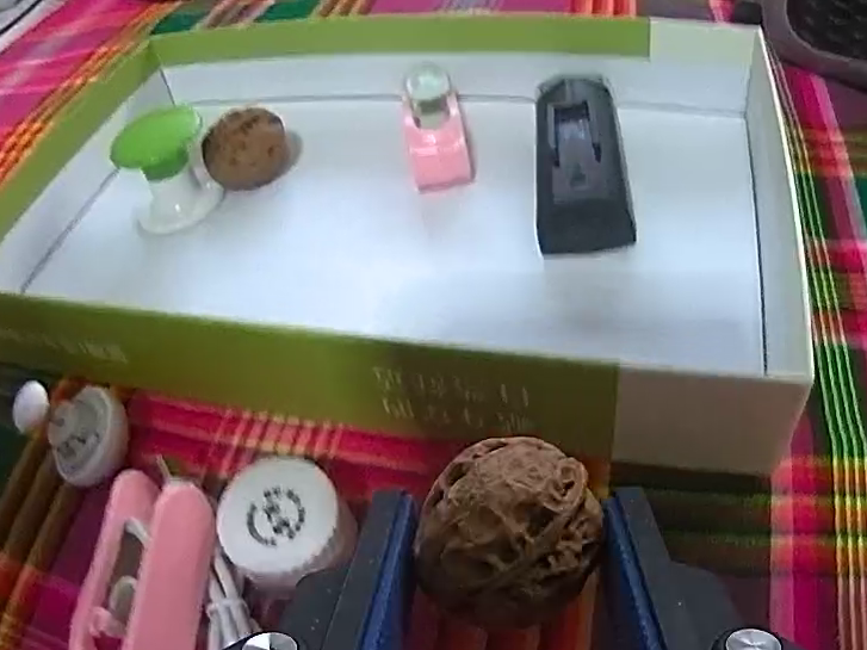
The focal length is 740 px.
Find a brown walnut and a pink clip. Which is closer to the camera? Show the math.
Brown walnut: pixel (509, 540), depth ~ 10.3 cm
Pink clip: pixel (438, 129), depth ~ 21.5 cm
Comparison: 10.3 < 21.5
Closer to the camera: brown walnut
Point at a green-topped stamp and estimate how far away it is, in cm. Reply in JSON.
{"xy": [167, 165], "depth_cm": 21.3}
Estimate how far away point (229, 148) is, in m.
0.22
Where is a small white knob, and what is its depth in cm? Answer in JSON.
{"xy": [86, 435], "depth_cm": 15.8}
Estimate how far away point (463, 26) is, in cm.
23.9
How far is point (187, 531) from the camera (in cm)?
13.1
